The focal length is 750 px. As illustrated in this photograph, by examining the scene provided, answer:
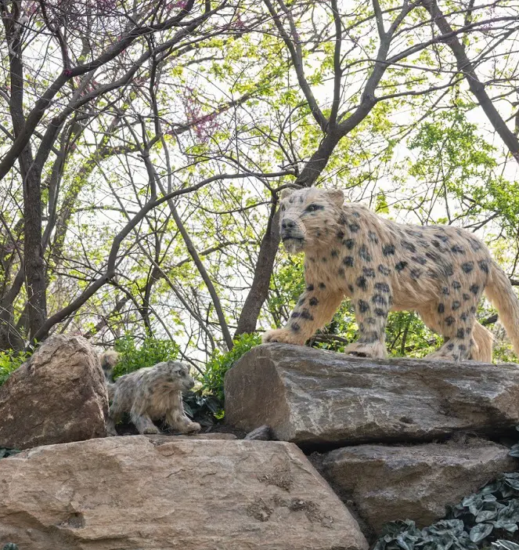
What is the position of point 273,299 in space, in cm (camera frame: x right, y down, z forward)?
(19, 33, 999)

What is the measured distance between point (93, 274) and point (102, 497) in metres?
6.55

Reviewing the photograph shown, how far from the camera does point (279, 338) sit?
6.22 meters

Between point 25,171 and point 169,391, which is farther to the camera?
point 25,171

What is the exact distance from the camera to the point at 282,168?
909cm

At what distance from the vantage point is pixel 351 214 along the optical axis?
20.2ft

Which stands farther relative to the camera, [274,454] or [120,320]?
[120,320]

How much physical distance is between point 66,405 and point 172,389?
82 centimetres

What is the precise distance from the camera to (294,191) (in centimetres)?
625

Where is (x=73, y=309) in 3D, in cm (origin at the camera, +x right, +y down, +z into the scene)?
(-206, 38, 835)

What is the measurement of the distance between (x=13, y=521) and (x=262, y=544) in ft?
5.55

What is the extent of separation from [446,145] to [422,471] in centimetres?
579

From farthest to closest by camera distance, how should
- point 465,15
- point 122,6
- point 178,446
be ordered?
point 465,15
point 122,6
point 178,446

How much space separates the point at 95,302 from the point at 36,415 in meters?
6.45

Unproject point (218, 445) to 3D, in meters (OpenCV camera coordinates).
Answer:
(-0.31, 1.25, 5.50)

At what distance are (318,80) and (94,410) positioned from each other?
6.00m

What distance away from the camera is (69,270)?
12244 mm

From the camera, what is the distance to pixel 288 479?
5.39m

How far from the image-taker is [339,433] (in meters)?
5.70

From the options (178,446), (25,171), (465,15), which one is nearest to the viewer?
(178,446)

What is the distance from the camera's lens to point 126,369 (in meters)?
6.93

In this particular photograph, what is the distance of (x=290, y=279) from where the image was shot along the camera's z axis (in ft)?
31.9

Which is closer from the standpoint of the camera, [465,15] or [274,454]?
[274,454]
